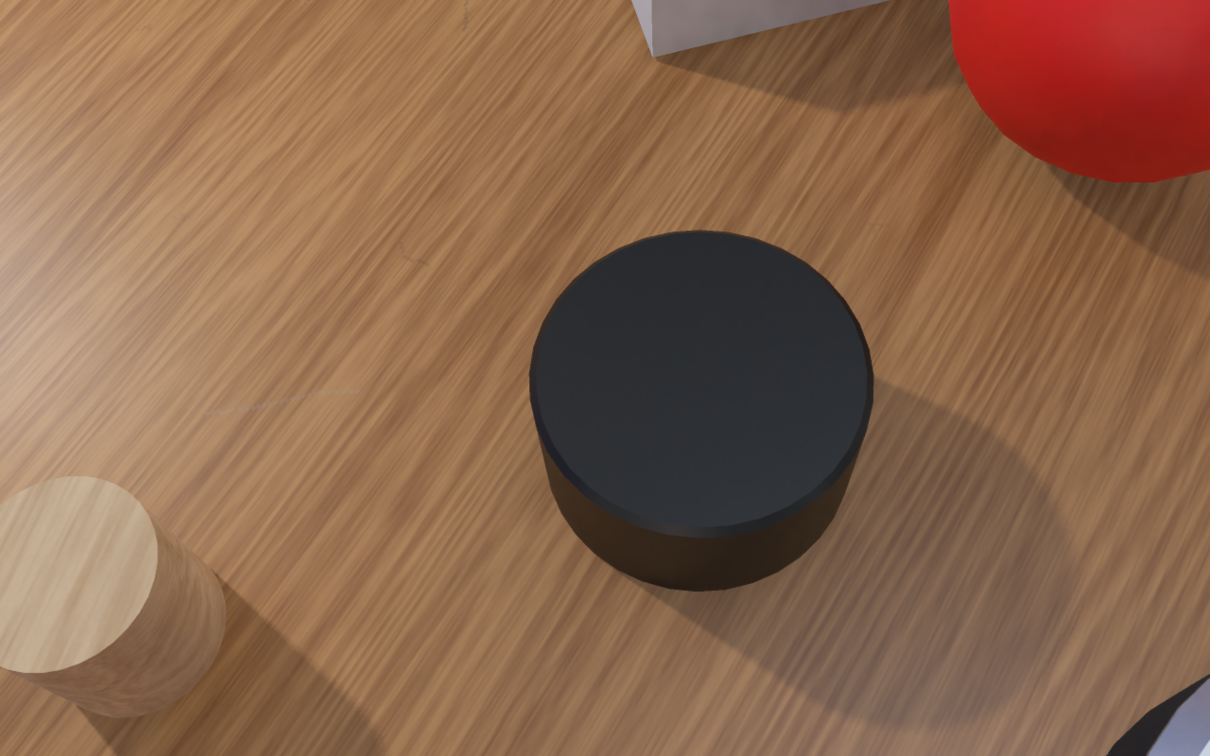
Distance of the surface at x=1134, y=48 relative to the surface at x=695, y=427? Give it in cm. 8.8 centimeters.
How distant is the cylinder at pixel x=103, y=599 from the surface at x=580, y=389? Give it in cm. 7.3 centimeters.
Compute the norm of the vector from the surface at x=70, y=231 to the surface at x=662, y=490. Give it in cm. 13.3 centimeters.
